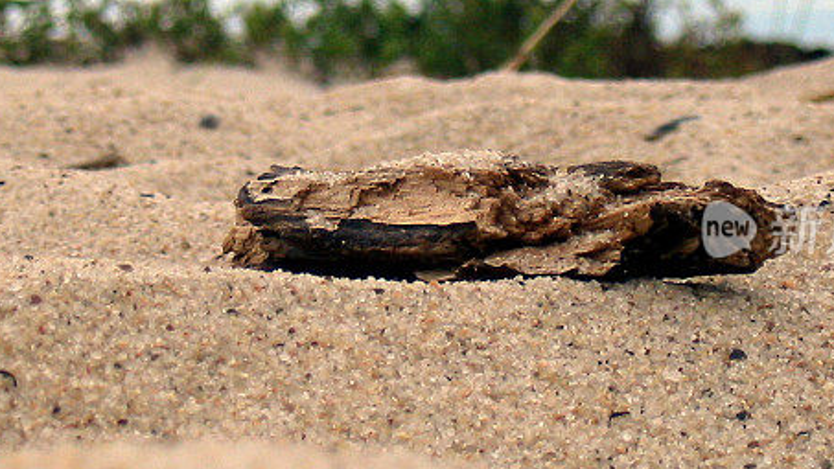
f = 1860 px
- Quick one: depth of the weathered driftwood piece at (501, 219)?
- 36.5 cm
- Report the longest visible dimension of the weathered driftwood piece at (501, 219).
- 10.5 cm
